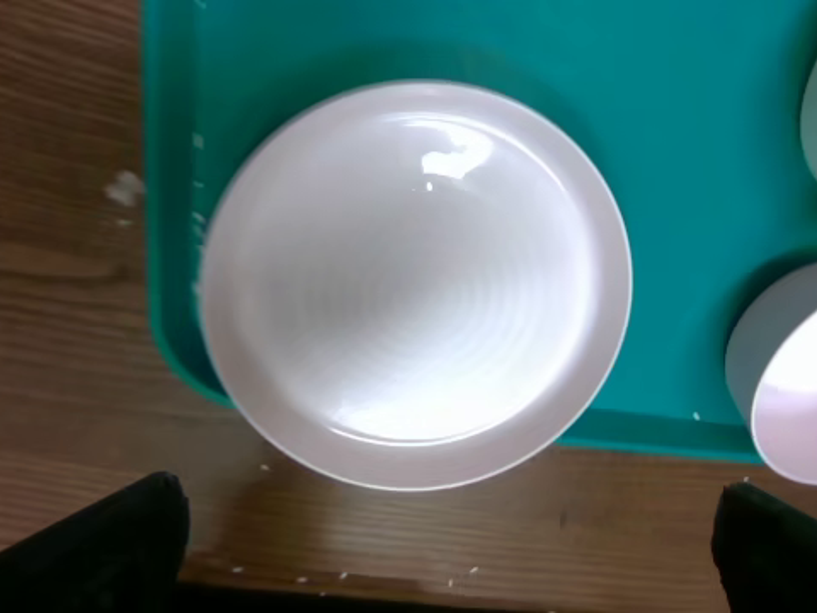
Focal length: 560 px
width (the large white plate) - 187 mm.
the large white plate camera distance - 257 mm.
